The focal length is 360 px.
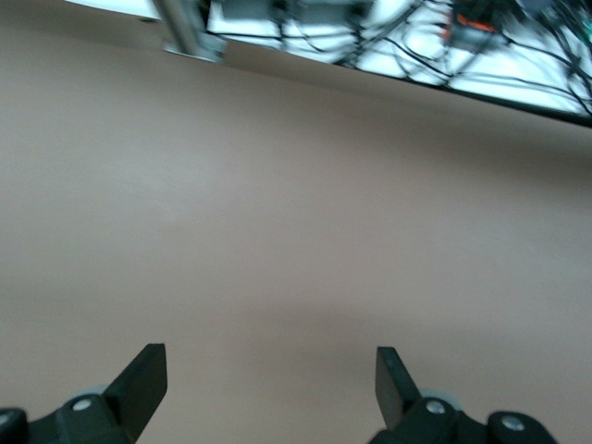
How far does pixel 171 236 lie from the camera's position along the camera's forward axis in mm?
550

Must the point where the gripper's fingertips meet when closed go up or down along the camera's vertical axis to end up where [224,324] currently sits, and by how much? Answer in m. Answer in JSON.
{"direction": "down", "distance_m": 0.095}

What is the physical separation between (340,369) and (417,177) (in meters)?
0.328

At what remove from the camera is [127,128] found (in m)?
0.554

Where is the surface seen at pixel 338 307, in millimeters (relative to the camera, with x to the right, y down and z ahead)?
(62, 131, 559)

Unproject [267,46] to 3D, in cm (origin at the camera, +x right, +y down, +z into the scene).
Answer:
(-4.9, -28.4, 57.3)

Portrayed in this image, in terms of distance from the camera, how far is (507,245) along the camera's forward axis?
57.7cm

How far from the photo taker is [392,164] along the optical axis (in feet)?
1.882

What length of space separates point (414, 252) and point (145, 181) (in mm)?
436

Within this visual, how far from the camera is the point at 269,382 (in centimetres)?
54.9

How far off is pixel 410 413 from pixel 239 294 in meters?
0.468

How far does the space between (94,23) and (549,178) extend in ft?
2.542

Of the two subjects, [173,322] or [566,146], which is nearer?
[173,322]

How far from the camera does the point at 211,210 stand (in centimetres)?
55.5

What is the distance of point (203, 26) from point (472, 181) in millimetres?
491

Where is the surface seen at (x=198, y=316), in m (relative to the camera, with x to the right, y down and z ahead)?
(-0.153, 0.143, 0.547)

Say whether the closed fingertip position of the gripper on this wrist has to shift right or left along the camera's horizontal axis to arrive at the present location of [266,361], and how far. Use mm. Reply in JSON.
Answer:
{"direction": "left", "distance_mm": 38}

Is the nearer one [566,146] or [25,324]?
[25,324]

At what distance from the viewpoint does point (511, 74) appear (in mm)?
573

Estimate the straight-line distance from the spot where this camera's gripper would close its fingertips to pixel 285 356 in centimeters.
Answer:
41.4

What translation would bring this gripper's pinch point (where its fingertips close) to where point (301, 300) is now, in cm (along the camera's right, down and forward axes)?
(1.5, 5.9, 39.3)

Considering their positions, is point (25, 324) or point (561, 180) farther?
point (561, 180)

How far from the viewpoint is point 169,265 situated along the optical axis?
0.548 metres

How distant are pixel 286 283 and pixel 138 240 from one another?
237 millimetres

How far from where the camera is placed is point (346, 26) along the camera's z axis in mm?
568
